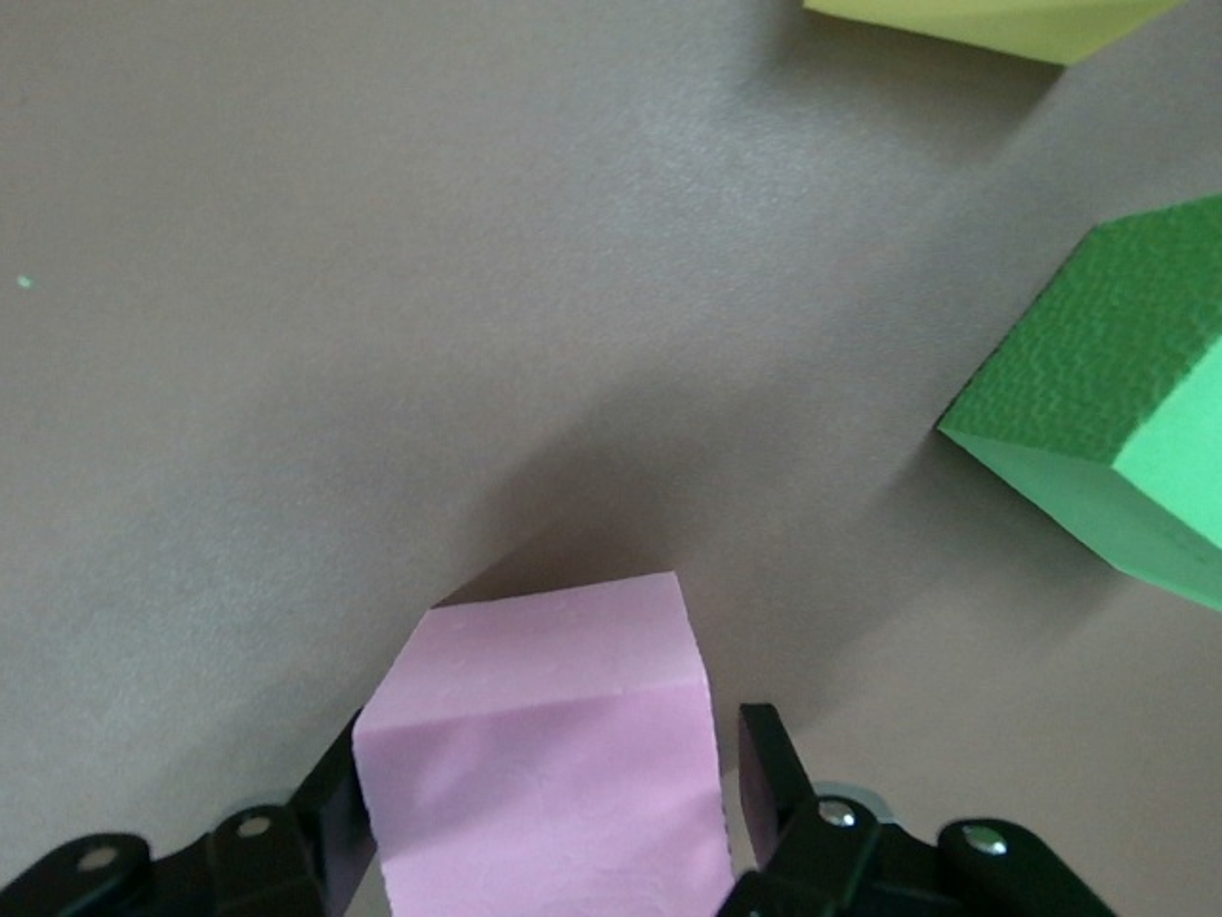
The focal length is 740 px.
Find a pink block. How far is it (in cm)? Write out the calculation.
Pixel: (537, 749)
Opposite edges: (364, 787), (714, 741)
Apparent size = sqrt((714 - 364)**2 + (787 - 741)**2) = 353 px
Actual size ~ 5.8 cm
Depth = focal length * actual size / apparent size = 740 * 5.8 / 353 = 12.2 cm
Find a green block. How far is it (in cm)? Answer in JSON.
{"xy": [1093, 409], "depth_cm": 13.0}
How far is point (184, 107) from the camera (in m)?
0.16
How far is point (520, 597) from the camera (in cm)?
17.9
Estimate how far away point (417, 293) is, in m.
0.17
